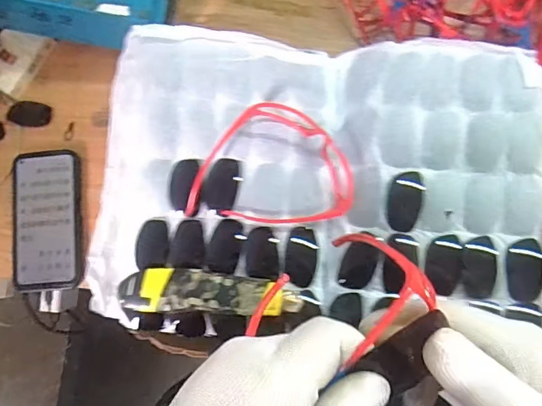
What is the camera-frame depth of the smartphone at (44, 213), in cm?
56.6
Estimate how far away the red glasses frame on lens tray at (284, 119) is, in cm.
44.2
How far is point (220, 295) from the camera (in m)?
0.42
